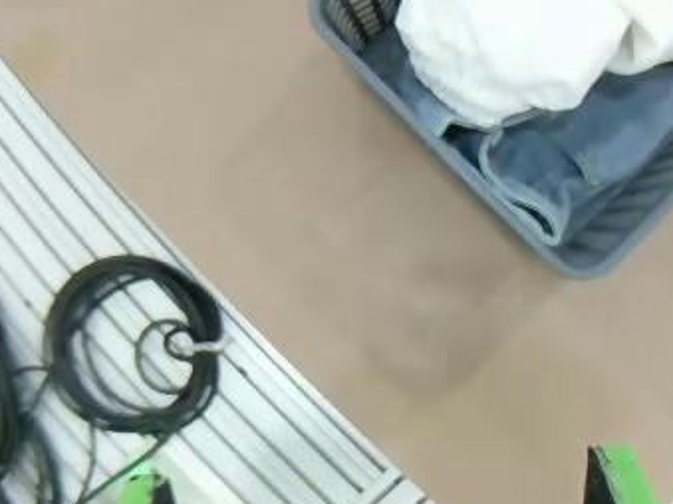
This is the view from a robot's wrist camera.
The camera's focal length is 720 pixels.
- Between the spot at column 229, row 395 and the spot at column 80, row 6, which is nearer the lens?
- The spot at column 80, row 6
- How far is the spot at column 310, row 409 from where the picture was taken? No need to be exact.
- 65 cm
- depth check: the spot at column 537, row 395 beyond the spot at column 191, row 302? Yes or no?
- No
- Quick one: depth of the spot at column 197, row 149? No need to be exact.
- 52 cm
- distance camera the spot at column 392, row 354
No need to be exact.
- 50 cm
